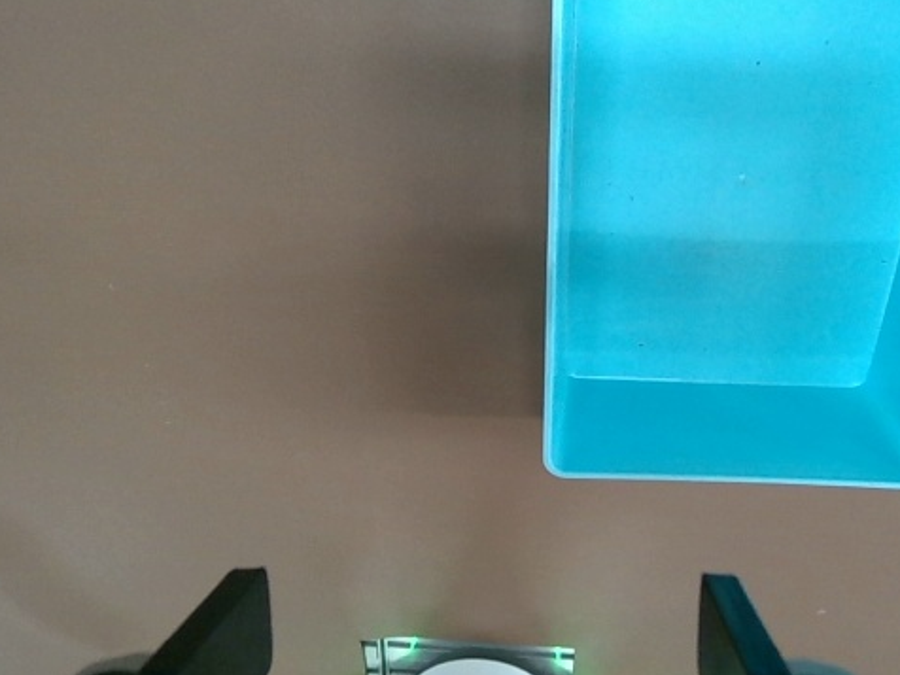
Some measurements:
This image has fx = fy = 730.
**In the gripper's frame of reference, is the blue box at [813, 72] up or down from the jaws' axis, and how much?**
Move the gripper 178 millimetres up.

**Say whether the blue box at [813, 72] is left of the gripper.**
No.

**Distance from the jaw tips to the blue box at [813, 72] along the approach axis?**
287 millimetres ahead.

